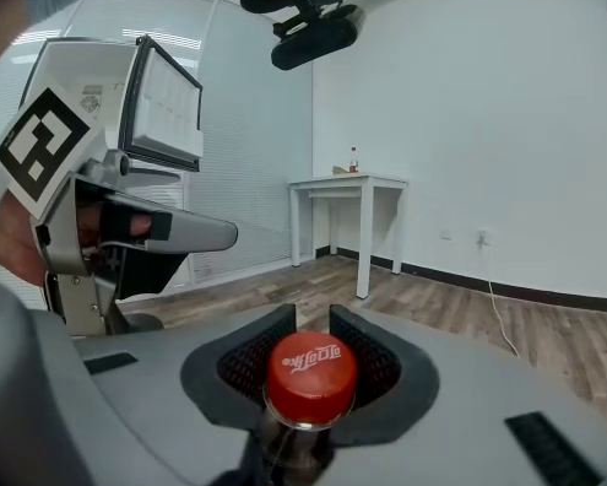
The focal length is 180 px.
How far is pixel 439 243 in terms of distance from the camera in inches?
44.61

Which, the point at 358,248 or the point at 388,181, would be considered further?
the point at 358,248

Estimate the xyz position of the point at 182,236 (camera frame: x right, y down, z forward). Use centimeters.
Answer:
(-8.4, -0.3, 11.7)

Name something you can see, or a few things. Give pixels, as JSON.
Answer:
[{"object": "soda bottle", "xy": [313, 373]}]

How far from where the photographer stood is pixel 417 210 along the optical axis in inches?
47.61

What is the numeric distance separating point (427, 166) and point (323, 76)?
1.393 metres

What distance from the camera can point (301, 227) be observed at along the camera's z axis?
5.590 ft

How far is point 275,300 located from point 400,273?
99.7 cm

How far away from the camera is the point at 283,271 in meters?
1.543

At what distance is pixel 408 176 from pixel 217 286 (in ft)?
5.297

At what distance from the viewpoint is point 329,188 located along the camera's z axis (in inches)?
47.67

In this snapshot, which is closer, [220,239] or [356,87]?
[220,239]

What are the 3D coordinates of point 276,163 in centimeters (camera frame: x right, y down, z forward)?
(-23.0, -64.9, 142.6)

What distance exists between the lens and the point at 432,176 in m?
1.064

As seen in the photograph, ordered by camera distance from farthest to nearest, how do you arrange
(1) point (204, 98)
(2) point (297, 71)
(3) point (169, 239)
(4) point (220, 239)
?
1. (2) point (297, 71)
2. (1) point (204, 98)
3. (4) point (220, 239)
4. (3) point (169, 239)

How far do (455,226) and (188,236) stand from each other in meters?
1.431

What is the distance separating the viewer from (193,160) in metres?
0.684

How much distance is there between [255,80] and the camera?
1.112 metres
